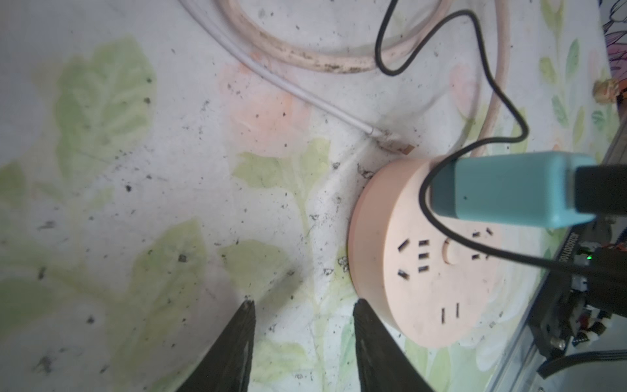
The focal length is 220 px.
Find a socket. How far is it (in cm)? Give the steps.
Location: (423, 279)
Opposite edges: (370, 180), (463, 335)
Size in the image = sqrt((463 - 370)**2 + (335 - 180)**2) = 181 px
Real size ~ 10.2 cm
Distance from the camera = focal length * real size / size in the image = 220 * 10.2 / 181 = 12.4 cm
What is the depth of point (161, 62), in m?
0.090
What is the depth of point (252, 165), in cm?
10.5
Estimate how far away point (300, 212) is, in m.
0.116
